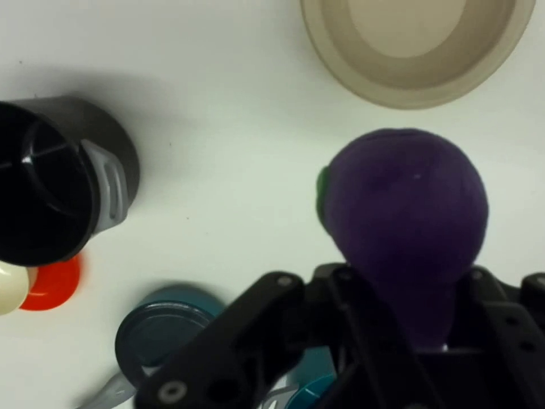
Compute the depth of the eggplant plush toy at (403, 199) in camera coordinates.
Approximately 12.4 cm.
the eggplant plush toy at (403, 199) broader than 10 cm
True or false?
False.
